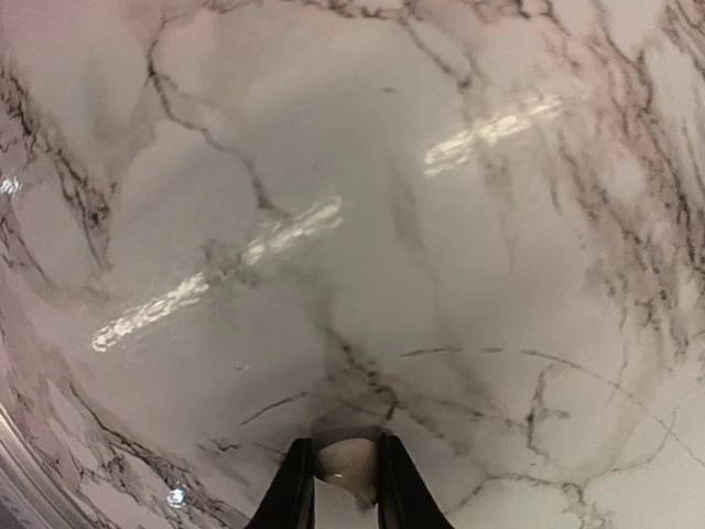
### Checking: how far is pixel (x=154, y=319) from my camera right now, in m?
0.091 meters.

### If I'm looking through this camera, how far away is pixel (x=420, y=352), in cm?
8.6 centimeters.

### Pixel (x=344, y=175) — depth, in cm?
7.8 centimeters.

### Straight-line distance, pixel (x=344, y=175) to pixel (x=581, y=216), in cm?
5.4 centimeters.

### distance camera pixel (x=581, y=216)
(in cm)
7.4 centimeters.

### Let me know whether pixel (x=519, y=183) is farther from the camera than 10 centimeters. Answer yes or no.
No.

